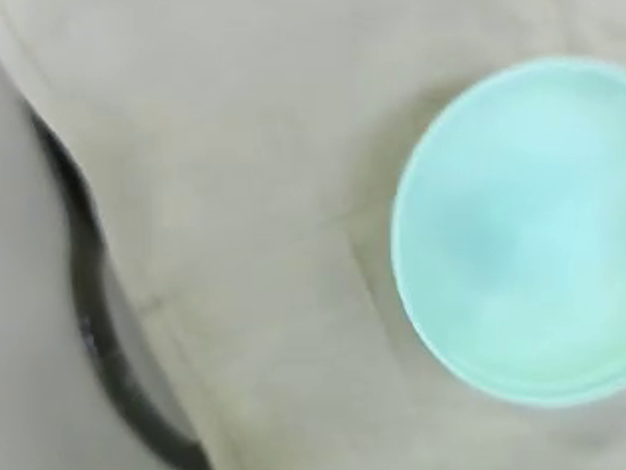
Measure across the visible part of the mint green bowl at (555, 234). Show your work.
Physical size ≈ 13.0 cm
Edge pixels: (557, 58), (557, 405)
Size in the image = 405 - 58 = 347 px
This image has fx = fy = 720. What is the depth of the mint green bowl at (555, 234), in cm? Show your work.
Depth = focal length × physical size / size in the image = 720 × 13.0 / 347 = 27.0 cm
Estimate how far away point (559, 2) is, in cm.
25.5
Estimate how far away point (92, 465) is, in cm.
28.1
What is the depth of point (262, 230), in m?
0.266
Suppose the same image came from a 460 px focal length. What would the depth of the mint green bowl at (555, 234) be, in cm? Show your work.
Depth = focal length × physical size / size in the image = 460 × 13.0 / 347 = 17.2 cm
